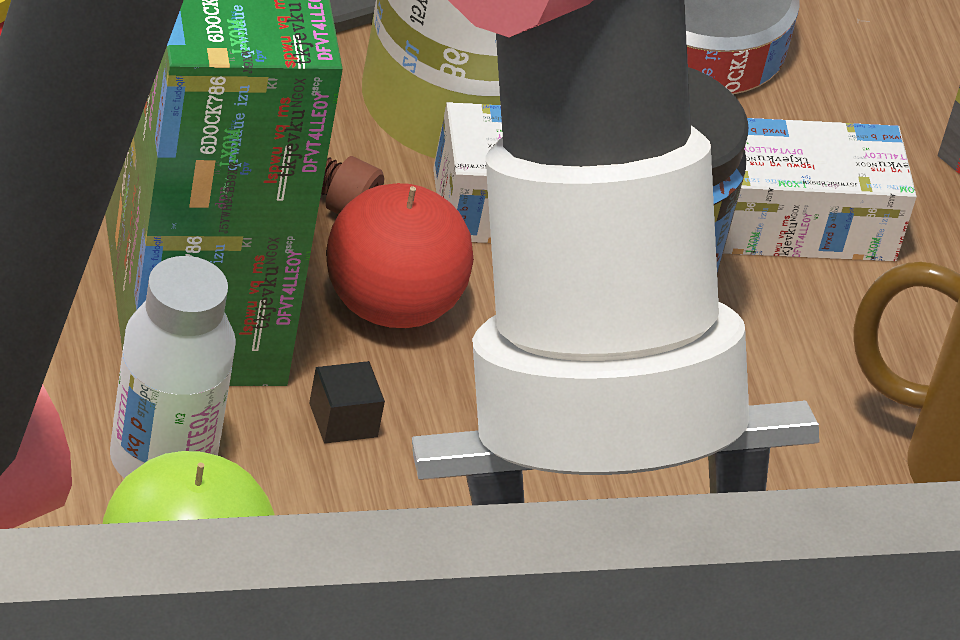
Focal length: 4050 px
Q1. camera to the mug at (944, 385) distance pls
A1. 5.3 ft

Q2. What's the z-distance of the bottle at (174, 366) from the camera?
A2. 5.0 ft

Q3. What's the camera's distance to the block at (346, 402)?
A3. 5.2 ft

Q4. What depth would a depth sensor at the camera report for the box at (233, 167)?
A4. 5.0 ft

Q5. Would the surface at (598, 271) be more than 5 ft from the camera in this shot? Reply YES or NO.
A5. NO

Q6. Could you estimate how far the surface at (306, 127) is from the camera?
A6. 5.0 ft

